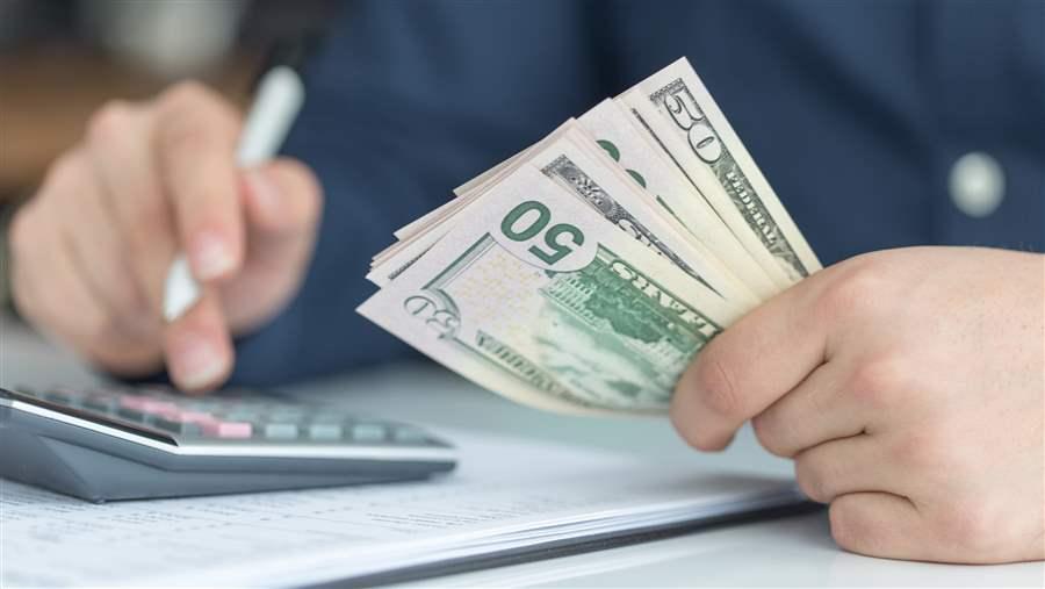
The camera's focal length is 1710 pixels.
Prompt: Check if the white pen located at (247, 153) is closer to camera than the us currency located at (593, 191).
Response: Nope

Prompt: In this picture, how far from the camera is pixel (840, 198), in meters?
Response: It's about 0.714 m away.

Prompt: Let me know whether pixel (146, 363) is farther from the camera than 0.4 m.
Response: Yep

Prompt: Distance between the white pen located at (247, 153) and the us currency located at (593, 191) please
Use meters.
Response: Around 0.260 m, point to point.

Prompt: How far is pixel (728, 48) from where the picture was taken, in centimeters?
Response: Roughly 74.0 cm.

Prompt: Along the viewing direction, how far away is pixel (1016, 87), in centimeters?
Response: Roughly 63.5 cm.

